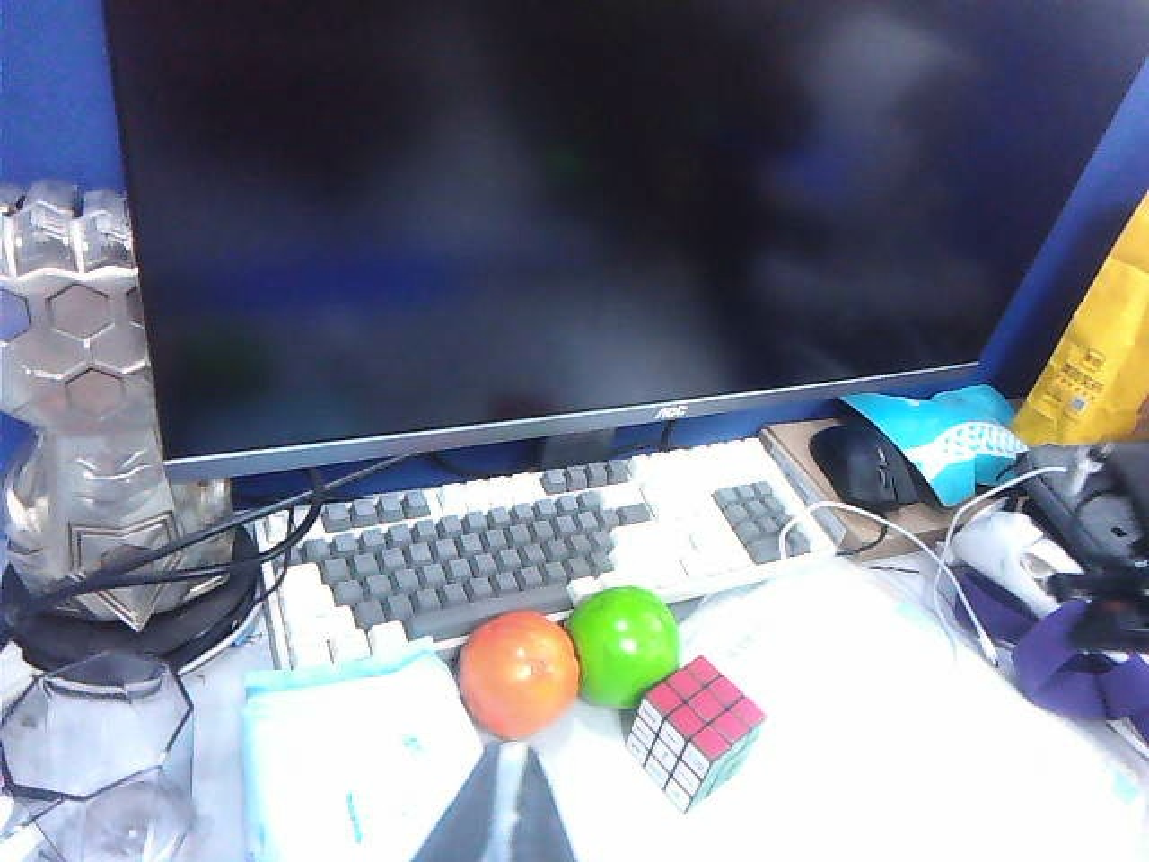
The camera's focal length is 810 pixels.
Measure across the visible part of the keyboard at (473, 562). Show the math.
Physical span: about 41.4 cm
Endpoints: (277, 592), (796, 514)
Apparent span = sqrt((796 - 277)^2 + (592 - 514)^2) = 525 px
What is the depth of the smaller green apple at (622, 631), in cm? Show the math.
Physical span: about 7.3 cm
Endpoints: (614, 588), (637, 702)
Apparent span = sqrt((637 - 614)^2 + (702 - 588)^2) = 116 px
Distance = focal length * physical span / apparent span = 810 * 7.3 / 116 = 51.0 cm
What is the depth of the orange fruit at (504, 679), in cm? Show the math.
Physical span: about 7.2 cm
Endpoints: (463, 700), (571, 647)
Apparent span = sqrt((571 - 463)^2 + (700 - 647)^2) = 120 px
Distance = focal length * physical span / apparent span = 810 * 7.2 / 120 = 48.6 cm
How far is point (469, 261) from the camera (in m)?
0.407
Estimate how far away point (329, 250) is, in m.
0.373
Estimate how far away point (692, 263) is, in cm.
47.5
